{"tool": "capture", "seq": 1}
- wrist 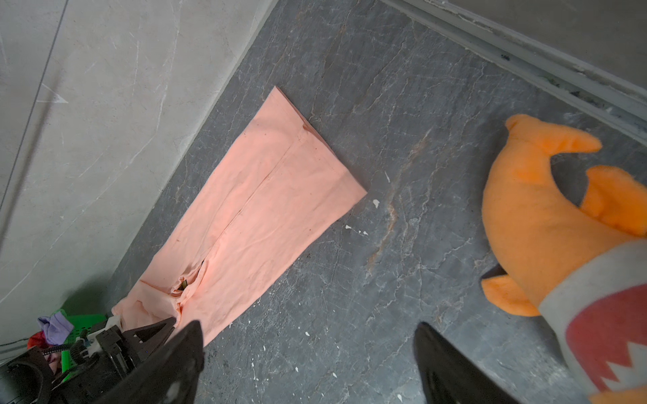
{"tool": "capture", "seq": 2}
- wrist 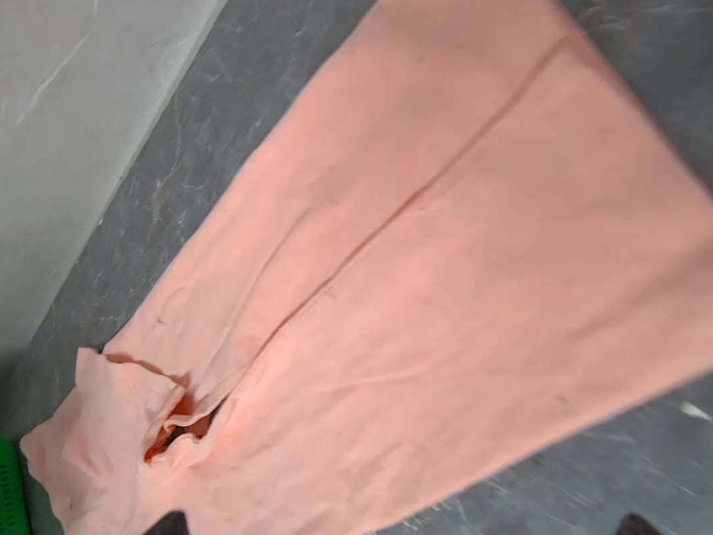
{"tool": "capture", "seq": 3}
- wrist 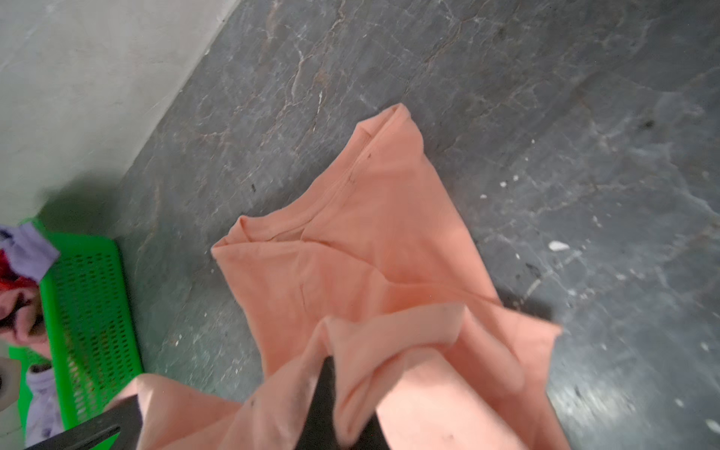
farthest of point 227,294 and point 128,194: Point 128,194.
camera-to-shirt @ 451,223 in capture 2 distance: 23.8 cm.
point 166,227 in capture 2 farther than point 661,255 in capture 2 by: 23.6 cm.
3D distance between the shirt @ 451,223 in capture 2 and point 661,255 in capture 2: 10.1 cm.
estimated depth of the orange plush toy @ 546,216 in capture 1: 16.9 cm.
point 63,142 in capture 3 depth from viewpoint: 35.0 cm.
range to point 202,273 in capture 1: 42.9 cm.
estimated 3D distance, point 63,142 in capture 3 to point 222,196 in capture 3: 26.4 cm.
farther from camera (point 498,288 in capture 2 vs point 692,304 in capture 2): Point 498,288 in capture 2.
